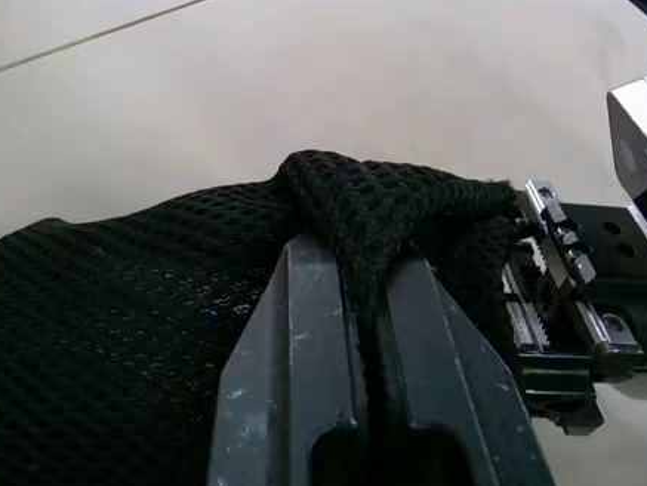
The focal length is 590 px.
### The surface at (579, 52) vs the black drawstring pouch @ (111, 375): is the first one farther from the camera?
yes

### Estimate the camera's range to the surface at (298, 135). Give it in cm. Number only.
27.7

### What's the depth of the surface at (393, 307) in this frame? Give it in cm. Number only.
6.7

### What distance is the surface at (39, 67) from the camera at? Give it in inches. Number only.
9.3

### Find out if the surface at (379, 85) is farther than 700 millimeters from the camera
no

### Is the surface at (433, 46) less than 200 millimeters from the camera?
no

